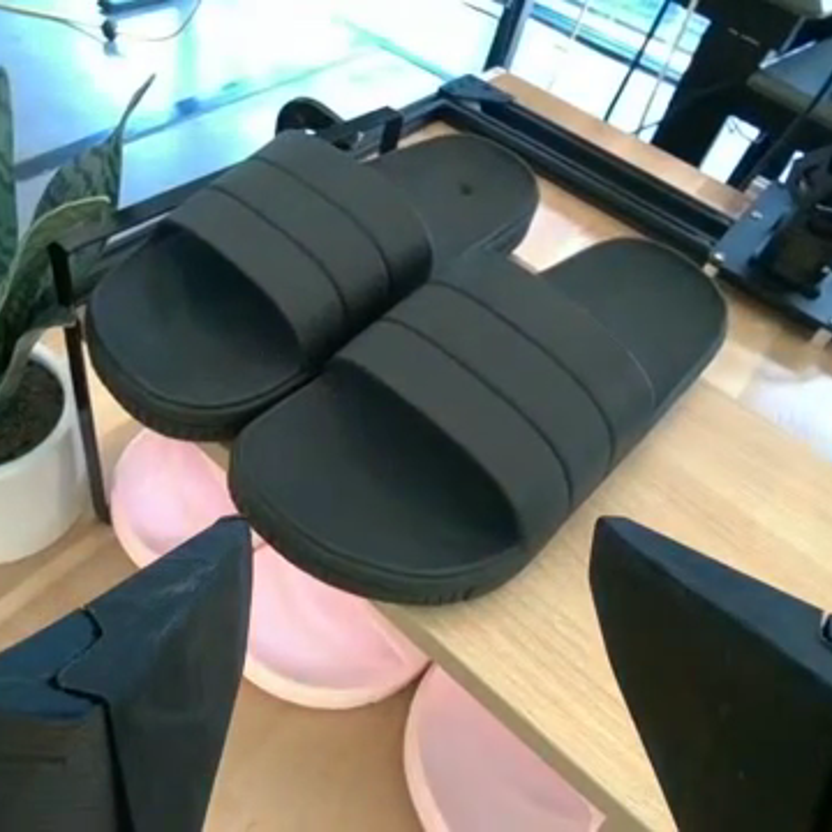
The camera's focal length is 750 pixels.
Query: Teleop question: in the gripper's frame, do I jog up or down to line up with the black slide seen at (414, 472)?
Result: down
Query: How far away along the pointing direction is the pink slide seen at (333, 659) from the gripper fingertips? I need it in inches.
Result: 8.4 in
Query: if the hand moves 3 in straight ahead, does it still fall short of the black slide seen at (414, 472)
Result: yes
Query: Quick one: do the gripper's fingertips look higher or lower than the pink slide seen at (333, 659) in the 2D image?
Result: higher
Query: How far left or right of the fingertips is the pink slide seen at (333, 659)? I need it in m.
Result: 0.013 m left
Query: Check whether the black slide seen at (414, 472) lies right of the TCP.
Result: yes
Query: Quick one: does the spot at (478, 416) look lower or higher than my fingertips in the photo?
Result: higher
